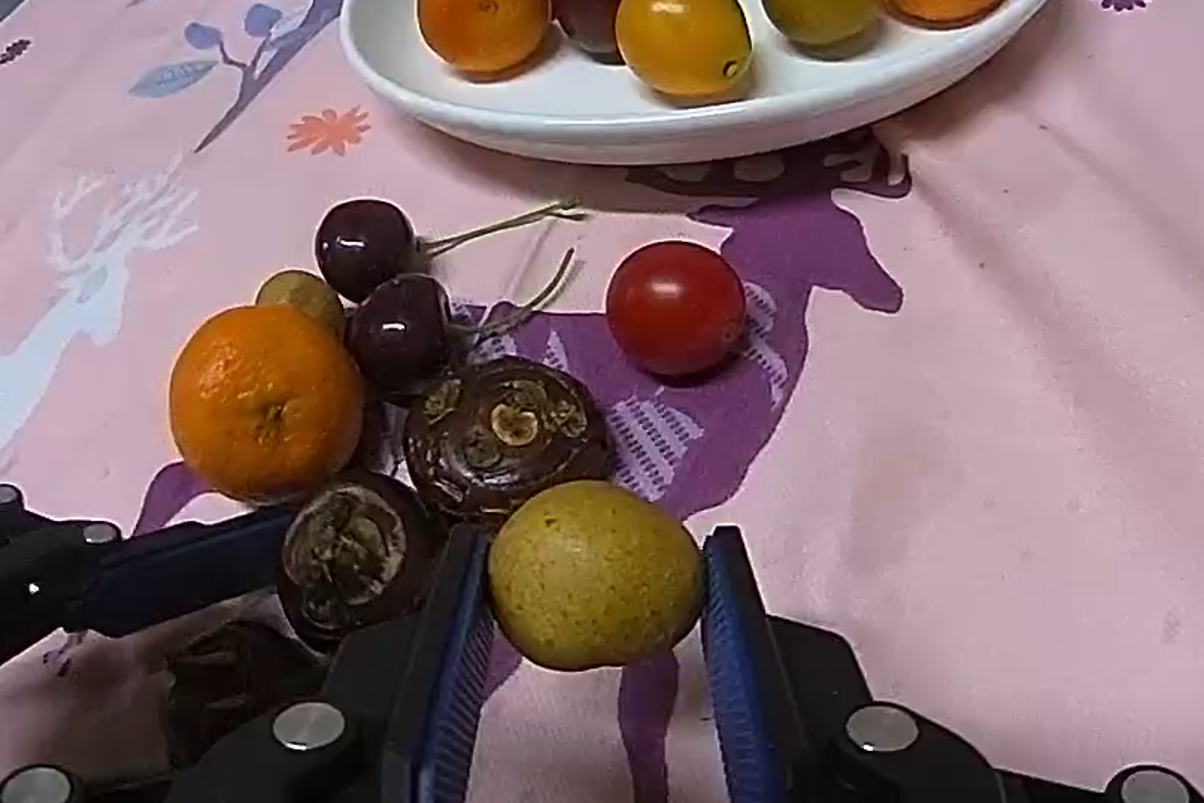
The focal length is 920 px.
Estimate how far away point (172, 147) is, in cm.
34.5
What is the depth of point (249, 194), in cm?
30.0
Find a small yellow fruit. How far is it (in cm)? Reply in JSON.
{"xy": [593, 575], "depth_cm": 10.7}
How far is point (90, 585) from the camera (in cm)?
15.4
